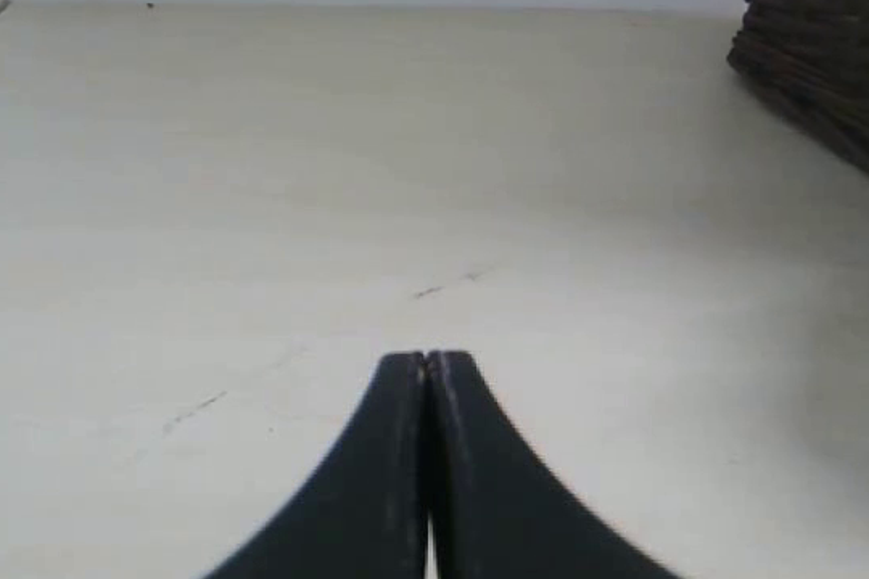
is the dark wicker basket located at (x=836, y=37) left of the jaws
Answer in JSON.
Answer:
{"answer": false}
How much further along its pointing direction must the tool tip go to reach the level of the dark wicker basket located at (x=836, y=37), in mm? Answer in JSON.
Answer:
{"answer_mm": 359}
